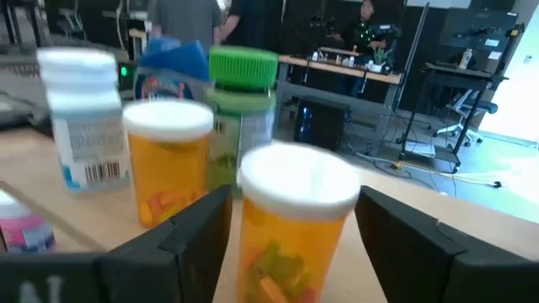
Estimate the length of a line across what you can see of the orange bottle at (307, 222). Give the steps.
Physical size ~ 3.7 cm
Opposite edges: (242, 221), (344, 223)
Apparent size = sqrt((344 - 242)**2 + (223 - 221)**2) = 102 px
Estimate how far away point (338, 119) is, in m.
2.596
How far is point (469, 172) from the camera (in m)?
2.634
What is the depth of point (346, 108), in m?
2.586
